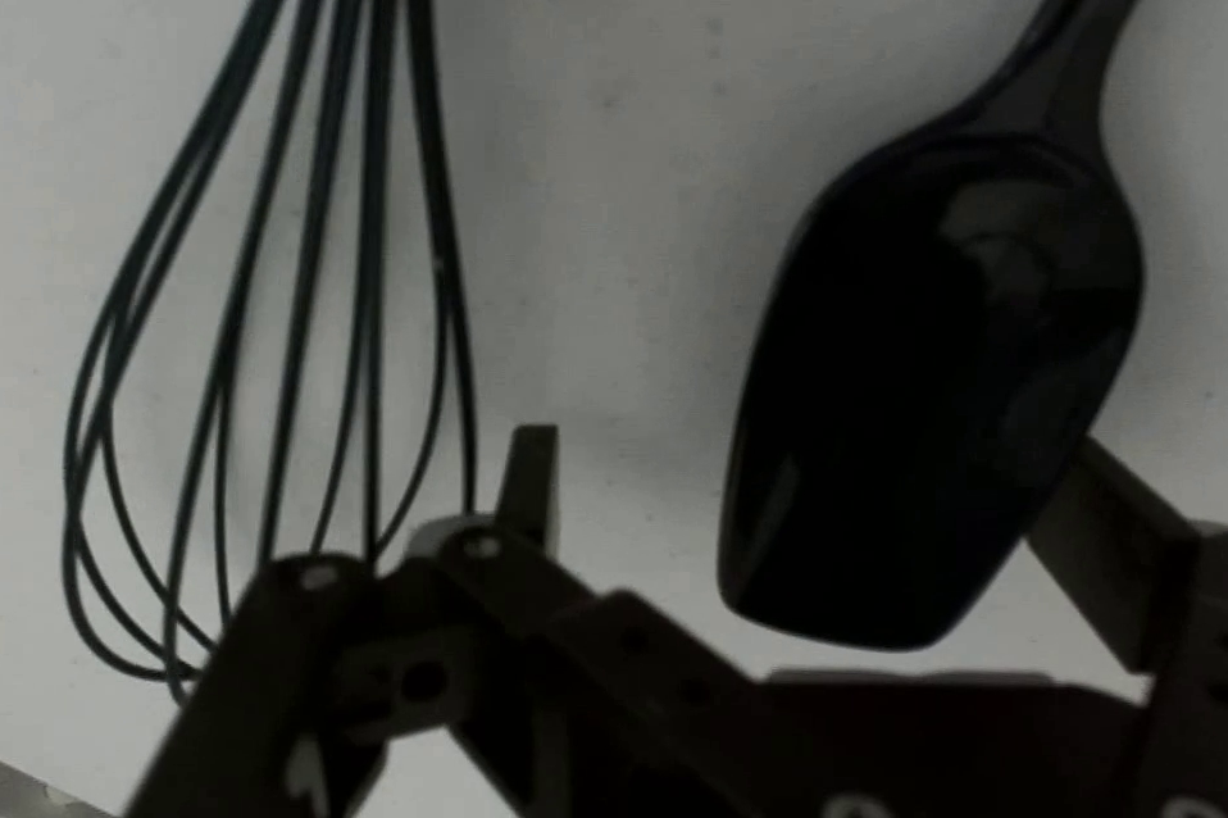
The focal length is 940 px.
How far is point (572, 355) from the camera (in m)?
0.159
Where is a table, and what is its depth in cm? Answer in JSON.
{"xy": [604, 190], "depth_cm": 14.1}
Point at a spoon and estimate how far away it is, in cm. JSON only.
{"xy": [936, 395], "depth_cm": 13.6}
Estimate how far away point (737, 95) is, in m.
0.132
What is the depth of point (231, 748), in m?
0.083
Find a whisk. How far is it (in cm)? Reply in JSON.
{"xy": [303, 294], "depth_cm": 15.1}
